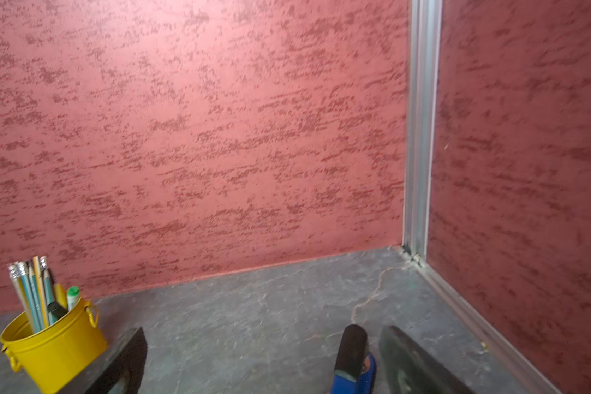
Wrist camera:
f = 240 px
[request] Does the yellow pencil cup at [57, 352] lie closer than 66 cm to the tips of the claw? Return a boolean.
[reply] True
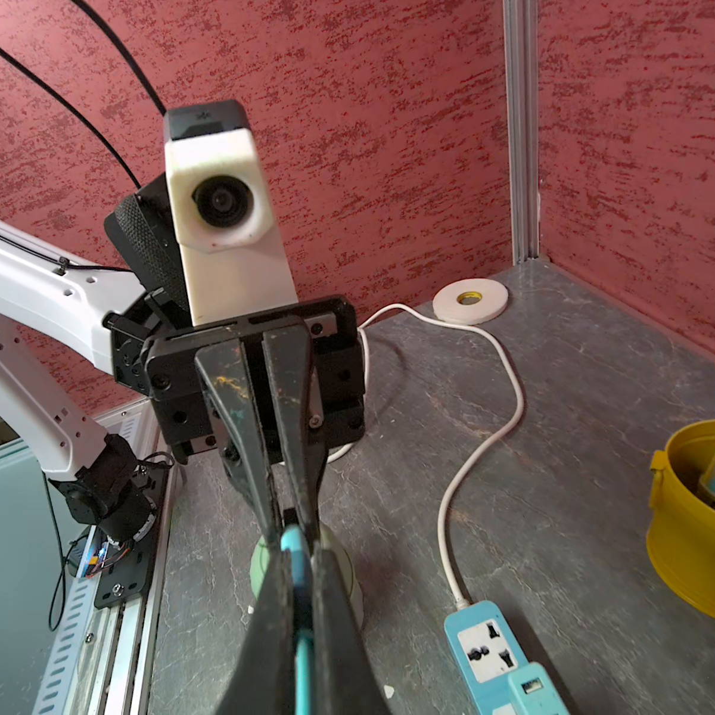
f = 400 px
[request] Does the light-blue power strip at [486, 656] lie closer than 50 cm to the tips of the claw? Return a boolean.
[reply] True
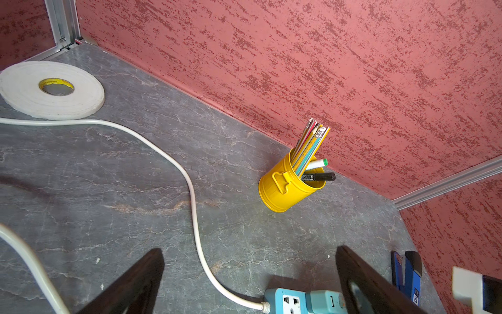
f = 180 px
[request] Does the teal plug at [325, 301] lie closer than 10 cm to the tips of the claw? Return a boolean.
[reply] False
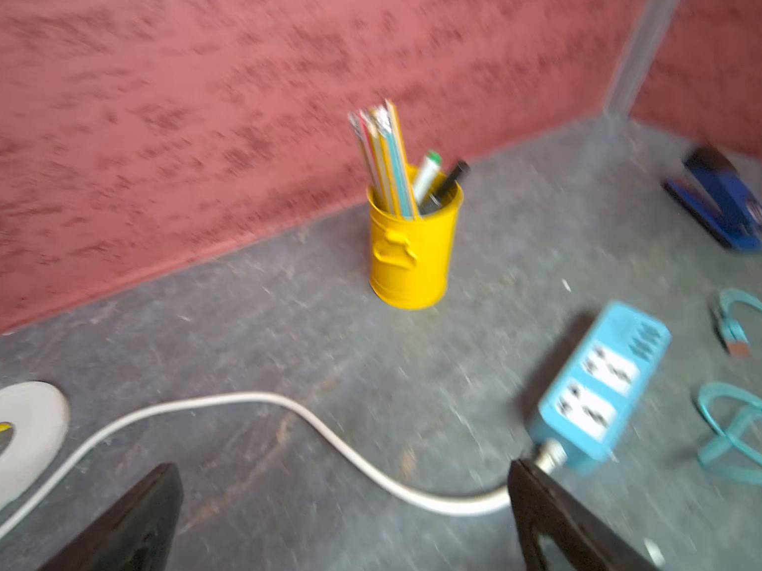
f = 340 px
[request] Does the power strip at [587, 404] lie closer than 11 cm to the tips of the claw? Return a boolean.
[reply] False
